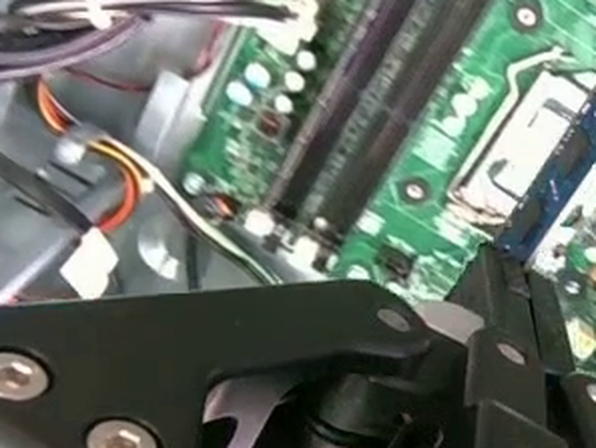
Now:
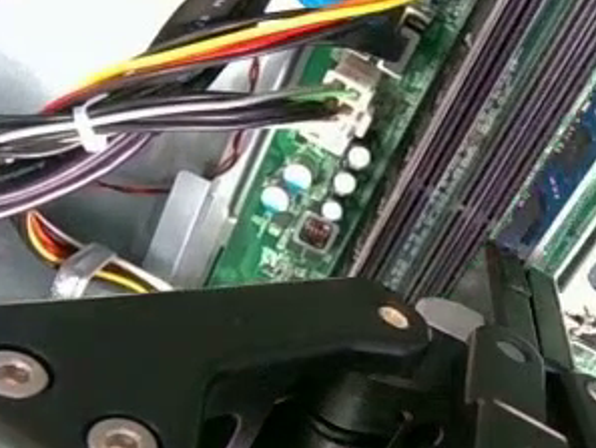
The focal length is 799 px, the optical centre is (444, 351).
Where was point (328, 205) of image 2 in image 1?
[280, 99]
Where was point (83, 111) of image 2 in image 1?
out of view
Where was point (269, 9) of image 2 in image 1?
out of view
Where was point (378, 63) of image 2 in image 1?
out of view
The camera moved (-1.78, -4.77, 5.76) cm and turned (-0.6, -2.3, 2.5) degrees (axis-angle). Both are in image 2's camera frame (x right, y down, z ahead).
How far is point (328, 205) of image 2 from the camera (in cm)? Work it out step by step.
Same point in image 1: (280, 99)
Lens distortion: small
With the camera's turn undone = (280, 99) rotated by (0.6, 2.3, -2.5) degrees = (302, 98)
Shift in y = 98 − 205 = -107 px
Pixels from centre = 98 − 351 = -253 px
Depth = (focal length × move down − pixels from centre × move ahead) ÷ shift = (799 × (-4.77) − (-253) × 5.76) ÷ (-107) = (-3811.23 − (-1457.28)) ÷ (-107) = -2353.95 ÷ (-107) = 22.0 cm
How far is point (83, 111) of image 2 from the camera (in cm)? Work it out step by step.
Same point in image 1: out of view, so can't triangulate
Estimated depth ≈ 16.4 cm
